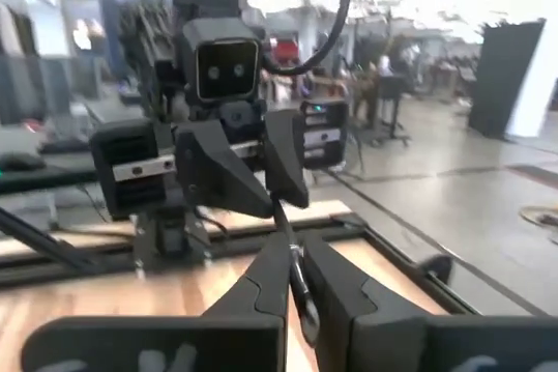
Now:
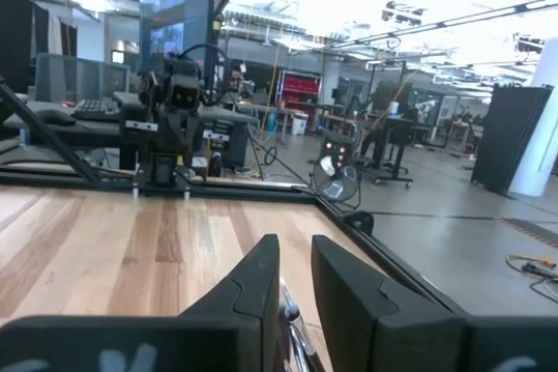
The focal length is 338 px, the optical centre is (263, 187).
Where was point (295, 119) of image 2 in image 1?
[278, 86]
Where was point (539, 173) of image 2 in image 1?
[537, 112]
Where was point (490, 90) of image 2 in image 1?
[478, 31]
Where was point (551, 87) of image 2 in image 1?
[544, 20]
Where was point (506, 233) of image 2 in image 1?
[513, 183]
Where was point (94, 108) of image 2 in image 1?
[65, 133]
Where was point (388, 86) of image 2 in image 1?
[377, 41]
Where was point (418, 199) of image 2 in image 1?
[419, 156]
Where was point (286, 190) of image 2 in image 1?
[325, 224]
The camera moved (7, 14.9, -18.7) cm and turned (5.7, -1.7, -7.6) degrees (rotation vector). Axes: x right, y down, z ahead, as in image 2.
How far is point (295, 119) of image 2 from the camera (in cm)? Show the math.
In image 1: (278, 86)
Lens distortion: small
With the camera's turn undone = (278, 86) rotated by (-5.7, 1.7, 7.6) degrees = (298, 125)
Shift in y = 125 - 119 = 6 px, too small to triangulate
Depth ≈ 514.1 cm
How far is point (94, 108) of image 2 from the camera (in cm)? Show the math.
In image 1: (65, 133)
Lens distortion: small
With the camera's turn undone = (65, 133) rotated by (-5.7, 1.7, 7.6) degrees = (87, 143)
Shift in y = 143 - 108 = 35 px
Pixels from centre = 143 - 187 = -44 px
Depth = (focal length * move down - pixels from centre * move ahead) / shift = (338 * 14.9 - (-44) * (-18.7)) / 35 = (5036.2 - 822.8) / 35 = 4213.4 / 35 = 120.4 cm
